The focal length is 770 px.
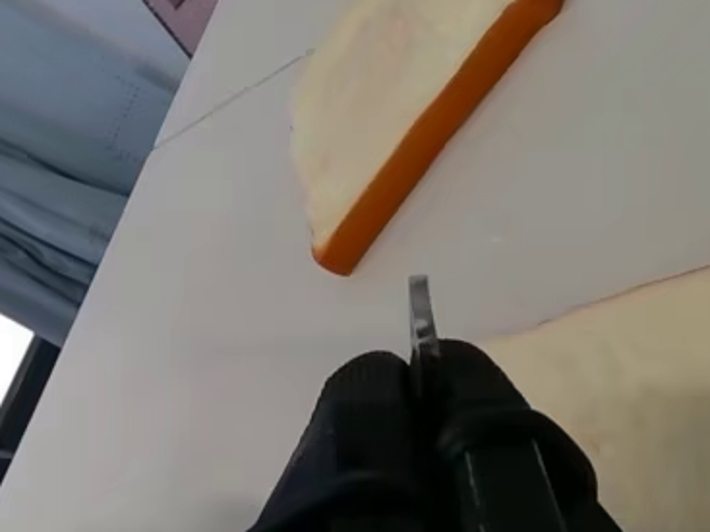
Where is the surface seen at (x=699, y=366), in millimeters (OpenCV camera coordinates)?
(56, 17, 126)

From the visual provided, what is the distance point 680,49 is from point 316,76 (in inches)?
7.86

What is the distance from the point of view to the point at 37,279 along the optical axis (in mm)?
1511

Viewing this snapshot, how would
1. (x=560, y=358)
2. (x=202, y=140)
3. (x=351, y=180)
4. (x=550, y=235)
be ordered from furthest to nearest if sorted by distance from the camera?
1. (x=202, y=140)
2. (x=351, y=180)
3. (x=550, y=235)
4. (x=560, y=358)

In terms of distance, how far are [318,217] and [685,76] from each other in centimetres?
13.8

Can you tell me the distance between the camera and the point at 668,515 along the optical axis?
0.118 metres

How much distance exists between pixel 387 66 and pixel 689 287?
0.176m

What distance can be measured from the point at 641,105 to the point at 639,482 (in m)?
0.096

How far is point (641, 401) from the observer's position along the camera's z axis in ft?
0.433

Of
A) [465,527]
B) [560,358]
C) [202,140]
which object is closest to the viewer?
[465,527]

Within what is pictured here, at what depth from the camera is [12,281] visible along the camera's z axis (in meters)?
1.486

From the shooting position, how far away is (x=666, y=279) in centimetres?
15.4

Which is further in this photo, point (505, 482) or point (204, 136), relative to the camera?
point (204, 136)

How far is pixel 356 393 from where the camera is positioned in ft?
0.267

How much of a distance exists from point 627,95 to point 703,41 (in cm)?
2.0

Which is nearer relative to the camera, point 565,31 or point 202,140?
point 565,31

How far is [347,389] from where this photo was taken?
0.083 m

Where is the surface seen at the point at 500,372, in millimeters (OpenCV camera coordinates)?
(16, 12, 86)

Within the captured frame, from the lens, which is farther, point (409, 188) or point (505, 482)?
point (409, 188)

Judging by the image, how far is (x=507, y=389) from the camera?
0.265ft

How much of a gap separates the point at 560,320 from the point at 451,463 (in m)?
0.098

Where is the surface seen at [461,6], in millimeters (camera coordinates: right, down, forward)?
(35, -85, 256)

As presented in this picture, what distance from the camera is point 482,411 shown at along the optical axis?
0.073 m
